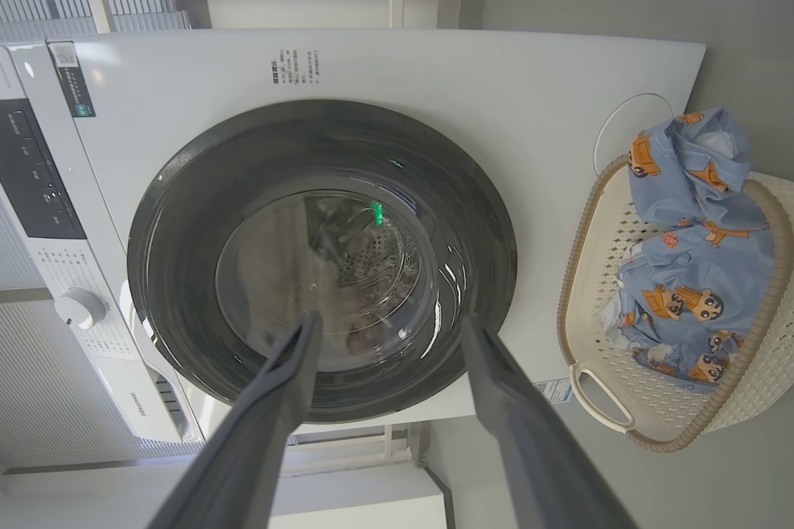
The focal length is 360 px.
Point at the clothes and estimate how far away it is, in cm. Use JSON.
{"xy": [698, 279], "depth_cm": 35.8}
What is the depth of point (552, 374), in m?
0.625
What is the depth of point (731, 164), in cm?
25.1
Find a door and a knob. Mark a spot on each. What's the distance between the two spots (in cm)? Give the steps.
Door: pixel (323, 258), depth: about 49.5 cm
Knob: pixel (81, 306), depth: about 42.9 cm
Gap across the image: about 29.1 cm
Depth gap = 49.5 - 42.9 = 6.6 cm
Straight-line distance = sqrt(gap across the image^2 + depth gap^2) = sqrt(29.1^2 + 6.6^2) = 29.8 cm
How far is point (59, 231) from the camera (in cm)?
39.3
